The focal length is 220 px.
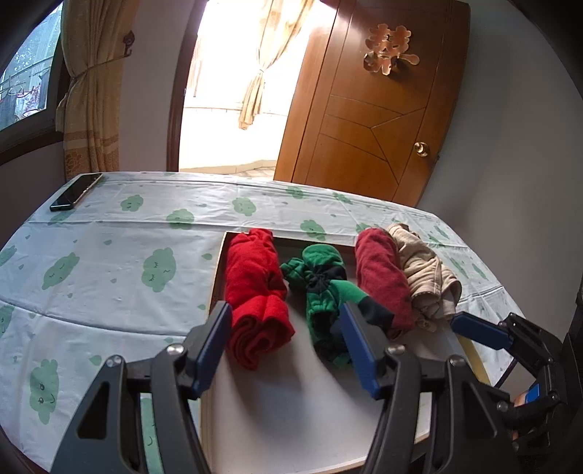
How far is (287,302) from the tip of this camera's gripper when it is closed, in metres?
0.106

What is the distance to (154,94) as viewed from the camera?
2.060 ft

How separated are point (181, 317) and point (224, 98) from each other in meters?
2.634

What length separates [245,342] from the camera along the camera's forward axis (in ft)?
0.477

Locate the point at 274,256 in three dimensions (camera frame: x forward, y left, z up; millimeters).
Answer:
(214, 12, -7)

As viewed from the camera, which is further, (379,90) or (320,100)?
(320,100)

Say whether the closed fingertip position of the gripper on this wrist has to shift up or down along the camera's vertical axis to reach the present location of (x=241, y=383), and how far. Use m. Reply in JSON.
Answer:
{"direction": "down", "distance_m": 0.072}

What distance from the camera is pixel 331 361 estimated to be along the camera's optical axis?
0.185 m

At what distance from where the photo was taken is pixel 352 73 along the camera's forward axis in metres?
0.821

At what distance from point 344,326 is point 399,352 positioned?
0.037 metres

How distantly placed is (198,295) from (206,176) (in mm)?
334

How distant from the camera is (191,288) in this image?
0.215m

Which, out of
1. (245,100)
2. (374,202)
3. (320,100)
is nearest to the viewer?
(374,202)

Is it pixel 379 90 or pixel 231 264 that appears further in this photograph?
pixel 379 90

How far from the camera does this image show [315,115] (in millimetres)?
1092

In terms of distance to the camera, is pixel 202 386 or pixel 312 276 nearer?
pixel 202 386

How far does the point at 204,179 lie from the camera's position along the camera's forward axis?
0.441 meters

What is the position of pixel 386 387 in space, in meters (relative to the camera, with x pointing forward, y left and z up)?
(0.060, -0.035, -0.047)

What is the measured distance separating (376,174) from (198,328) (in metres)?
1.044

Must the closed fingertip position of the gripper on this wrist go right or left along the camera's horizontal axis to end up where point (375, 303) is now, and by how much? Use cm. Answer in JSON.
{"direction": "right", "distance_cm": 7.5}

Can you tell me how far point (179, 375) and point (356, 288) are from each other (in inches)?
6.42

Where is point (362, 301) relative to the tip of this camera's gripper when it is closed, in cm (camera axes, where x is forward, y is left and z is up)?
(4.8, -6.5, -0.9)

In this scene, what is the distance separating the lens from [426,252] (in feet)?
0.833

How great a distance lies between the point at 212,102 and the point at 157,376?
2687 mm

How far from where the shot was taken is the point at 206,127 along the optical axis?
7.027 ft

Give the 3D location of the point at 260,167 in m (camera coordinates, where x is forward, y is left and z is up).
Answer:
(2.966, 0.365, 1.161)

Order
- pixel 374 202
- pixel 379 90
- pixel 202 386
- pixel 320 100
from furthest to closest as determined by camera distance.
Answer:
1. pixel 320 100
2. pixel 379 90
3. pixel 374 202
4. pixel 202 386
